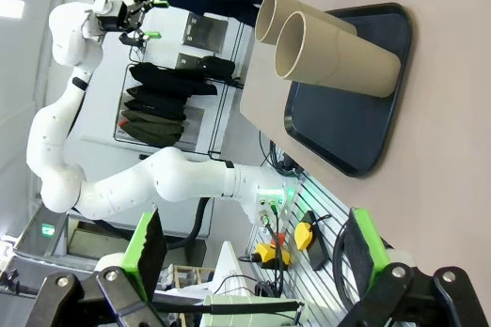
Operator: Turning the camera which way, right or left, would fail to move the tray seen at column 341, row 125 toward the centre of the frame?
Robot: left
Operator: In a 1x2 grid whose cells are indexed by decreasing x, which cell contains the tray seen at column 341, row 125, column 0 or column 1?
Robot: column 0
